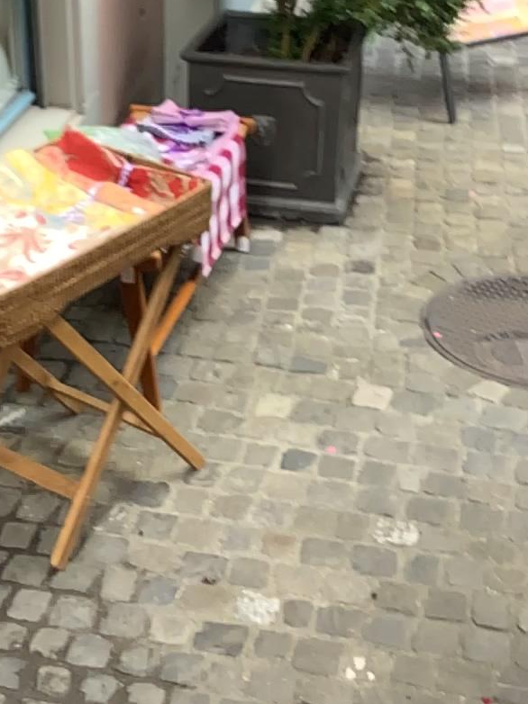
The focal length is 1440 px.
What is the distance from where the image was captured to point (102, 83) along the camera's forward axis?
450cm

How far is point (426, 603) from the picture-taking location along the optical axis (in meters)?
3.16

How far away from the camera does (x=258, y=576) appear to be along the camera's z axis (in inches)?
127

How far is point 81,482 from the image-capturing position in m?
3.22

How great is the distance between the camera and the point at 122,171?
355 centimetres

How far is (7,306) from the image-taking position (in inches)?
110

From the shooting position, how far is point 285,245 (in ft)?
15.3

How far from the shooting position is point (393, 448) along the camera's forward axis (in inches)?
144

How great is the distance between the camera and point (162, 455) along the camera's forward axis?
11.6 ft
